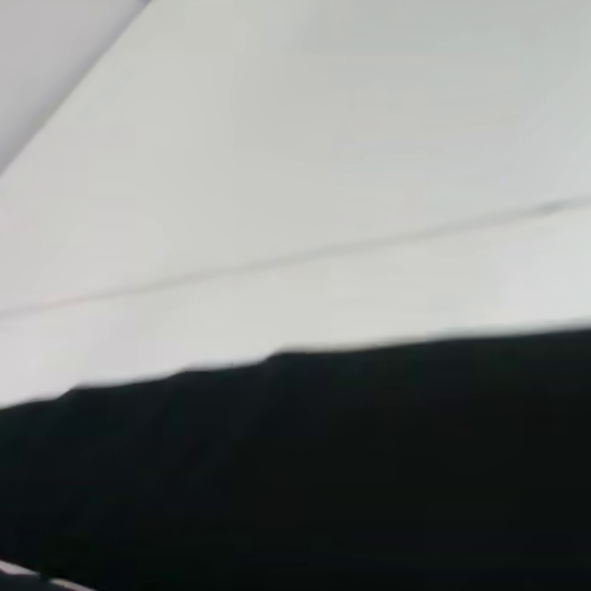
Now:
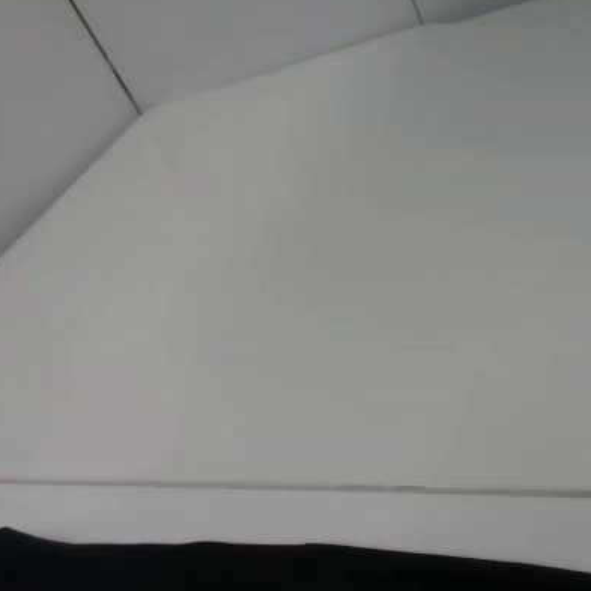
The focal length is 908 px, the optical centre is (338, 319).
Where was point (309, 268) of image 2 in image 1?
[296, 95]
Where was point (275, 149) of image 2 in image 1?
[269, 8]
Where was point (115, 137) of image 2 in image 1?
[128, 25]
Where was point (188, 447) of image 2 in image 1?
[199, 243]
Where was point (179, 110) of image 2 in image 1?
out of view
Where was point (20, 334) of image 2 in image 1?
[59, 194]
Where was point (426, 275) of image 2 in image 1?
[392, 80]
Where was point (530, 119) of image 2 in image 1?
out of view
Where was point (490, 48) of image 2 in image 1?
out of view
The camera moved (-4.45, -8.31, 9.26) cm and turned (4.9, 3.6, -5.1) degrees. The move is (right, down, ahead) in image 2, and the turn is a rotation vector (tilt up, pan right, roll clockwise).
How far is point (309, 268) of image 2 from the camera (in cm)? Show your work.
Match in image 1: (296, 95)
Lens distortion: small
With the camera's turn undone = (296, 95) rotated by (-4.9, -3.6, 5.1) degrees = (256, 170)
Shift in y = 170 - 268 = -98 px
Pixels from centre = 170 - 319 = -149 px
Depth = (focal length × move down - pixels from centre × move ahead) / shift = (908 × (-8.31) - (-149) × 9.26) / (-98) = (-7545.48 - (-1379.74)) / (-98) = -6165.74 / (-98) = 62.9 cm
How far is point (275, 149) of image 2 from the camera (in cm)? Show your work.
Match in image 1: (269, 8)
Lens distortion: small
With the camera's turn undone = (269, 8) rotated by (-4.9, -3.6, 5.1) degrees = (238, 84)
Shift in y = 84 - 149 = -65 px
Pixels from centre = 84 - 319 = -235 px
Depth = (focal length × move down - pixels from centre × move ahead) / shift = (908 × (-8.31) - (-235) × 9.26) / (-65) = (-7545.48 - (-2176.1)) / (-65) = -5369.38 / (-65) = 82.6 cm
